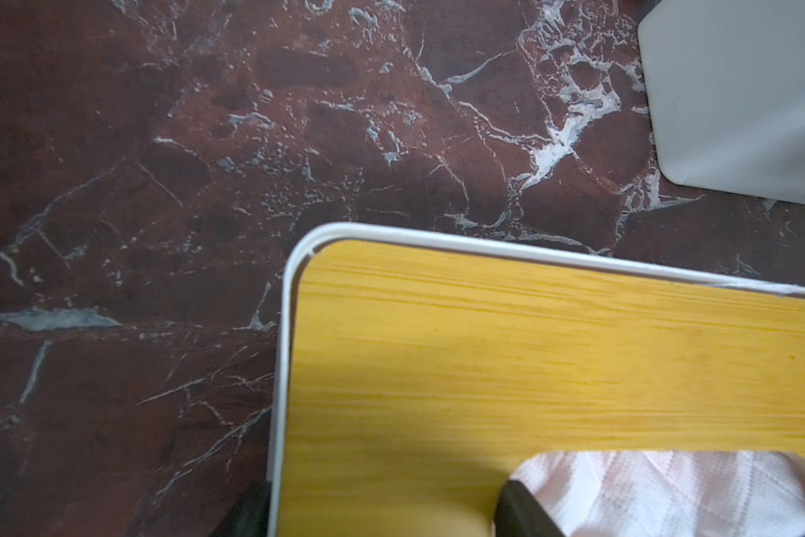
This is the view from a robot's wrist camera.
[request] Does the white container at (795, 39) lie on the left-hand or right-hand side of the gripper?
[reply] Right, as far as I can tell.
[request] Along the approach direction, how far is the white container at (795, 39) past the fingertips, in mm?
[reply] 163 millimetres from the fingertips.
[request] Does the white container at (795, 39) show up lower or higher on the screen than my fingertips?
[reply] The white container at (795, 39) is higher in the camera image.
